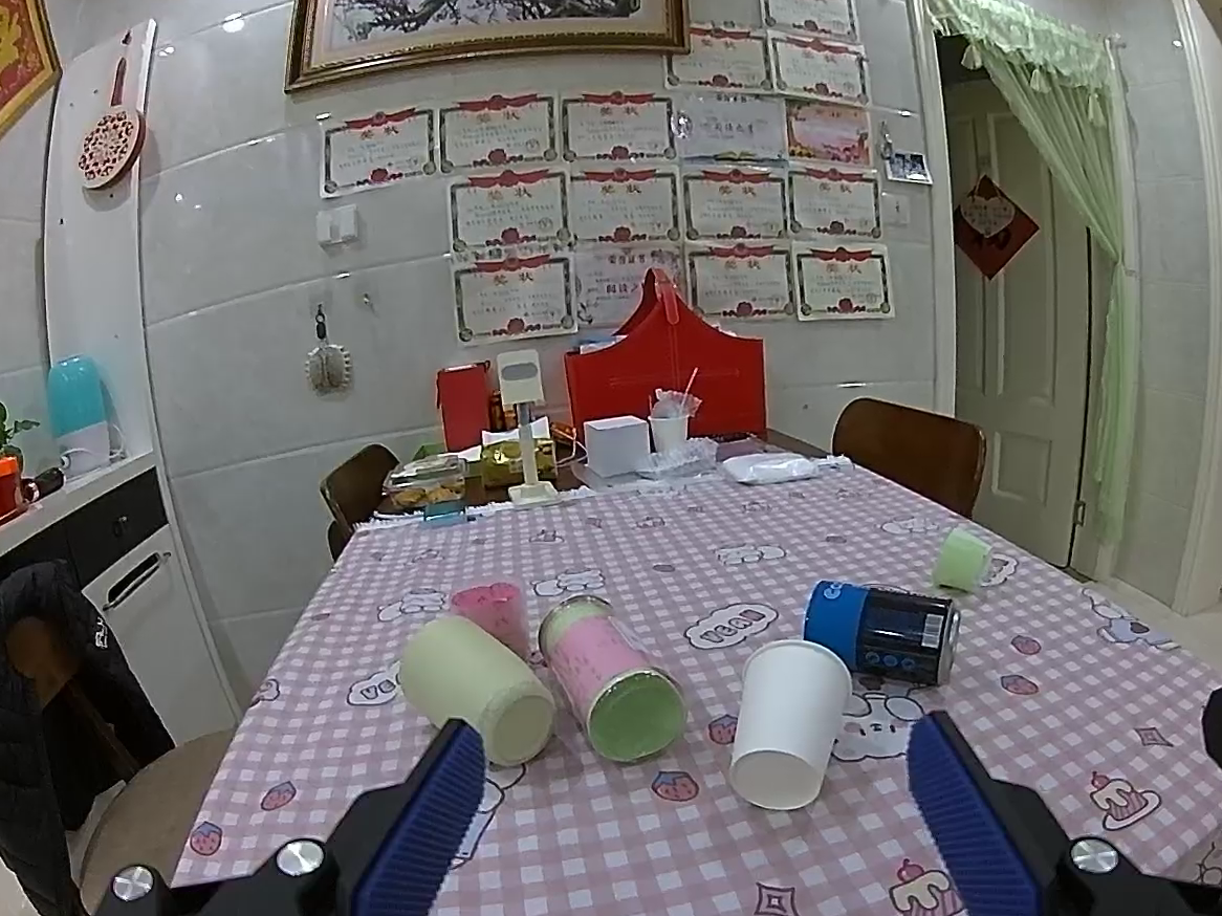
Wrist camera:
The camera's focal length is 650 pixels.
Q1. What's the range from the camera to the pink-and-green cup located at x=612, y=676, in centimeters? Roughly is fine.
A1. 39 cm

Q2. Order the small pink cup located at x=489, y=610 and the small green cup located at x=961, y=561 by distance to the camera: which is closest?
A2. The small pink cup

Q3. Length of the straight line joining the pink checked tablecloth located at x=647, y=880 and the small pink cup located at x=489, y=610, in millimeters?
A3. 255 mm

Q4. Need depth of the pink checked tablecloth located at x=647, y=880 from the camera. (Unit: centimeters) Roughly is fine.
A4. 31 cm

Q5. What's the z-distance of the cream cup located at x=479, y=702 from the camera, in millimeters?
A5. 376 mm

